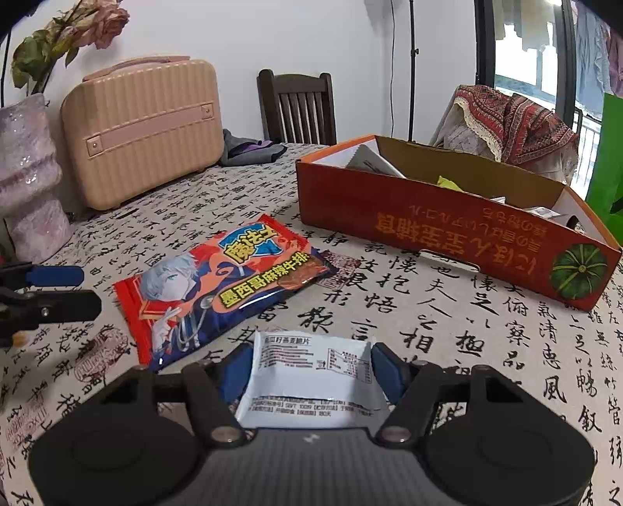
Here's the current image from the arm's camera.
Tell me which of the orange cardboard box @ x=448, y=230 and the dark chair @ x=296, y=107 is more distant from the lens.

the dark chair

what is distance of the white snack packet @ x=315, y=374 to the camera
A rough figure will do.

12cm

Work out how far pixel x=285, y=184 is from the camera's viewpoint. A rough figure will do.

44cm

